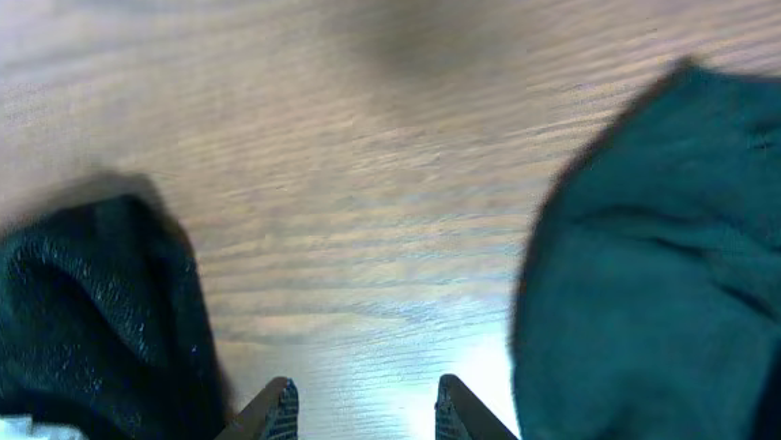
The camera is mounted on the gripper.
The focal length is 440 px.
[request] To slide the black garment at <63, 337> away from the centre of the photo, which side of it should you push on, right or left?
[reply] Right.
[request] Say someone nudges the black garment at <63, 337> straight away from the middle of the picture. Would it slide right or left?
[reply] Left.
